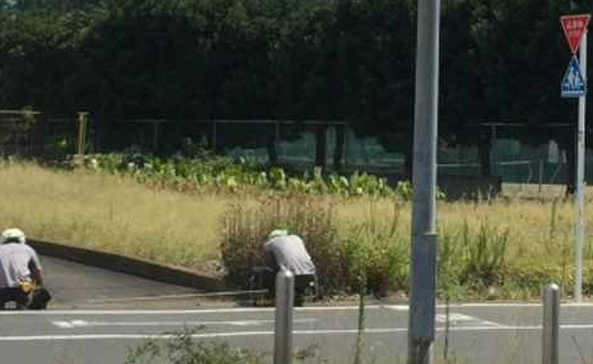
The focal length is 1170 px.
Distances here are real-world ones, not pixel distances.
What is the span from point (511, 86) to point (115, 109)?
16.3 metres

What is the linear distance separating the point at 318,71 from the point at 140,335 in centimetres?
2588

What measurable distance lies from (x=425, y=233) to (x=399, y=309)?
6585mm

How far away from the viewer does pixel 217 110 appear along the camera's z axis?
40796mm

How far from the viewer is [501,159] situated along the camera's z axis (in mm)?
33804

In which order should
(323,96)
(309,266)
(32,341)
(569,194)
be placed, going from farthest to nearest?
(323,96), (569,194), (309,266), (32,341)

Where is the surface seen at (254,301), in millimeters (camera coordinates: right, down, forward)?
(-544, 1534, 15040)

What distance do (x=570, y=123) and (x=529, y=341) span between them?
22027 millimetres

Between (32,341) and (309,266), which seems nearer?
(32,341)

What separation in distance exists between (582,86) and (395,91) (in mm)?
20607

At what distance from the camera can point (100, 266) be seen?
1769cm

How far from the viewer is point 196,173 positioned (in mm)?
31109

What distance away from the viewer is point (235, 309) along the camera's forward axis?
1447 centimetres

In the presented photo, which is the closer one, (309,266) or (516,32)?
(309,266)

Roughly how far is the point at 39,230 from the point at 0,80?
32.2 m

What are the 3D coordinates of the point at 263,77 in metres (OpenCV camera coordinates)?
(-1.14, -3.55, 39.71)

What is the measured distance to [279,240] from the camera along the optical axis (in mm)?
14375

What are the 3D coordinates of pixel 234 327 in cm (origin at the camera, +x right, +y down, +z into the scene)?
(-67, 155, 1244)

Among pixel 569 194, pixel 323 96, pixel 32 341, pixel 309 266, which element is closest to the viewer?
pixel 32 341

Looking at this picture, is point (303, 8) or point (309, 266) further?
point (303, 8)

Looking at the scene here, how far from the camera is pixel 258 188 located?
27367 mm

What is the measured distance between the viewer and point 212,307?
1464 centimetres

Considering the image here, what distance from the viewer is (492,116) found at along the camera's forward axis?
33.6 meters
